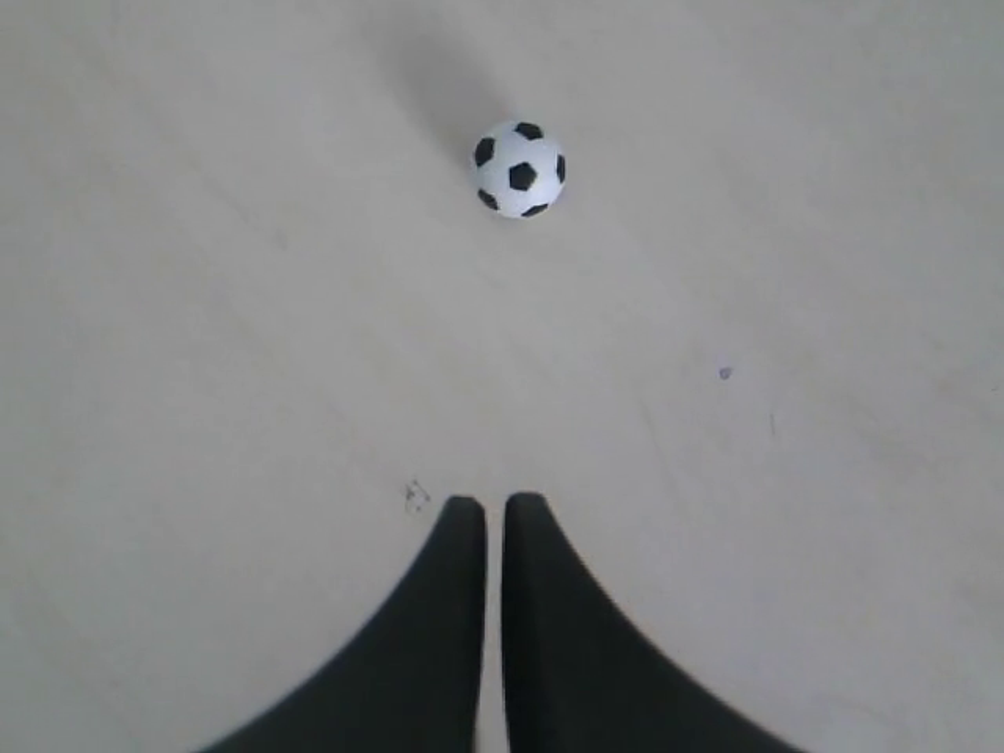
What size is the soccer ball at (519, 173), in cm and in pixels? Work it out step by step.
True size ≈ 3.3 cm
Edges: (519, 121), (519, 217)
Apparent size = 217 − 121 = 96 px
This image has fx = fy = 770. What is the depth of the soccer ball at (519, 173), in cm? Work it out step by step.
Distance from the camera = focal length × true size ÷ apparent size = 770 × 3.3 ÷ 96 = 26.5 cm
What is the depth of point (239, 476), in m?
0.305
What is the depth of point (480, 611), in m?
0.089
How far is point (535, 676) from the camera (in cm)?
7.2
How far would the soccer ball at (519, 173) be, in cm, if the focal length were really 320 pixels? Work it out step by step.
Distance from the camera = focal length × true size ÷ apparent size = 320 × 3.3 ÷ 96 = 11.0 cm
